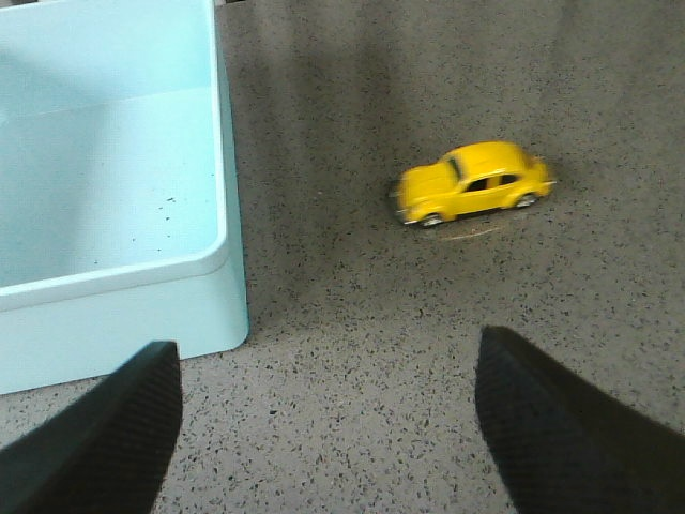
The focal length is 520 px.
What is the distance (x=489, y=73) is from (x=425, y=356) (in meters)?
0.306

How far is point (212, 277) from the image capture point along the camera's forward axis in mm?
257

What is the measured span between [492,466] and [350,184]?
22.6 cm

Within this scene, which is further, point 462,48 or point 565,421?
point 462,48

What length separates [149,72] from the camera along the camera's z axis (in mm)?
495

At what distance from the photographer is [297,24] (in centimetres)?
58.8

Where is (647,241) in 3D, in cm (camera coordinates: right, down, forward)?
(20.6, 0.5, 35.9)

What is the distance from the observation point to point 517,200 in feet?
1.237

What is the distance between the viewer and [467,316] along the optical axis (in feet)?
1.085

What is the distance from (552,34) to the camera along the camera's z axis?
0.535 m

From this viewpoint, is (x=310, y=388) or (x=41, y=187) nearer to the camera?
(x=310, y=388)

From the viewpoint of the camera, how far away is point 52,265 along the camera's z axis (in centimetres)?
37.9

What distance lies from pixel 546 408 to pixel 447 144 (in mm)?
375

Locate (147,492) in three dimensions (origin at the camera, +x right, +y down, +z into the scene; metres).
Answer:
(-0.034, 0.045, 0.091)

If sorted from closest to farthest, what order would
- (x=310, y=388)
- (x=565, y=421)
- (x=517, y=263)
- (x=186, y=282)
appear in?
(x=565, y=421)
(x=186, y=282)
(x=310, y=388)
(x=517, y=263)

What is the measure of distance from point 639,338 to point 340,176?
0.235m

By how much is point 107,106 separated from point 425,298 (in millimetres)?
361

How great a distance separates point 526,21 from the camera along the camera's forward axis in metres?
0.554

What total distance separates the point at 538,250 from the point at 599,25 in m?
0.313

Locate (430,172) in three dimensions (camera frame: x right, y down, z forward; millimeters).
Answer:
(62, -43, 370)

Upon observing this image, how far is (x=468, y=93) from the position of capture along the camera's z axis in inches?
18.98

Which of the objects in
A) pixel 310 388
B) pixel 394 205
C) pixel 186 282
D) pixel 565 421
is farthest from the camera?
pixel 394 205
